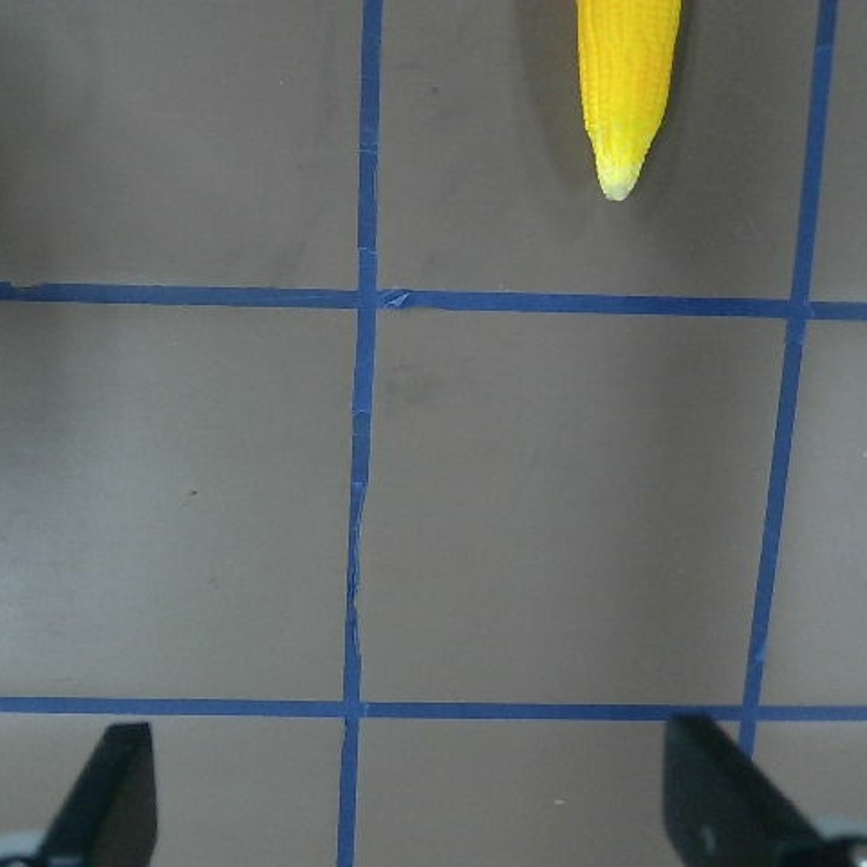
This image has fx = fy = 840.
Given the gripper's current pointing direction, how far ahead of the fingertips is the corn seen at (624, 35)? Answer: Roughly 25.4 centimeters ahead of the tips.
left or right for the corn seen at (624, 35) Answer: Right, I think.
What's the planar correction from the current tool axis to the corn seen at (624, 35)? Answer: Move the gripper 12.0 centimeters right and 22.4 centimeters up.
